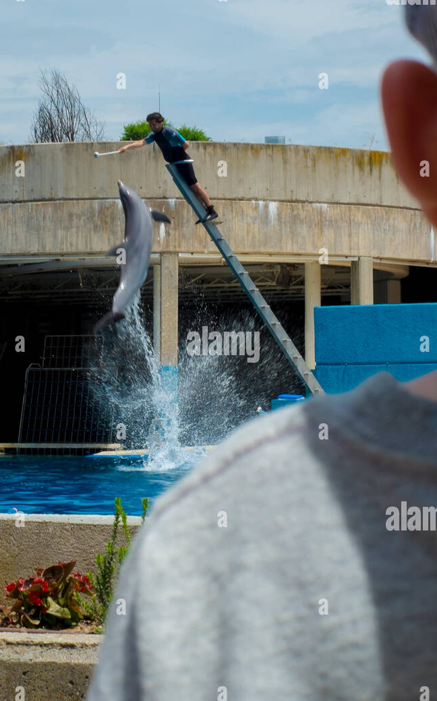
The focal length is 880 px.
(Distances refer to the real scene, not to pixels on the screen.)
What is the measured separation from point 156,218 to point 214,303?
1435 centimetres

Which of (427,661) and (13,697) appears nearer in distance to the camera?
(427,661)

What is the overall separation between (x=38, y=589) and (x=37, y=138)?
99.3 ft

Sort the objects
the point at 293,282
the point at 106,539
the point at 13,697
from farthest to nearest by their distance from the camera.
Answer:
1. the point at 293,282
2. the point at 106,539
3. the point at 13,697

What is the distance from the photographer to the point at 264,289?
83.9 ft

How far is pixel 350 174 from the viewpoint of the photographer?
754 inches

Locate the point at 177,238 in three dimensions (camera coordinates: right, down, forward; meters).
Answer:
(-0.85, -2.34, 18.46)

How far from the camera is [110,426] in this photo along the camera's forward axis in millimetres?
23186

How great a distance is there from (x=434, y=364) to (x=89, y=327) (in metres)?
16.9

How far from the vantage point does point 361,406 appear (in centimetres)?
64

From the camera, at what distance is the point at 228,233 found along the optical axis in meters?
18.5

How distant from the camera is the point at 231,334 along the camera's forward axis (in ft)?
91.4

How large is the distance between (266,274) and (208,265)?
234 centimetres

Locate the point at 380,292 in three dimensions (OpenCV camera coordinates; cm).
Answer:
(427, -152, 2320)

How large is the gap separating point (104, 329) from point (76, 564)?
826 inches

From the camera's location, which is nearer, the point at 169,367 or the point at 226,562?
the point at 226,562

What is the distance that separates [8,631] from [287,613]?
313 cm

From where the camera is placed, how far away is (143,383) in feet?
70.9

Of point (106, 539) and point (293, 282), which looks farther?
point (293, 282)

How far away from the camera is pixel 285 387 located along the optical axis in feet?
88.2

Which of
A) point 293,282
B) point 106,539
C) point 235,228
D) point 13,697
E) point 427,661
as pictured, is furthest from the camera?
point 293,282

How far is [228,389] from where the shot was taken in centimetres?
2576

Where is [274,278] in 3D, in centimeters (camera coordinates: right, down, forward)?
(151, -194, 2354)
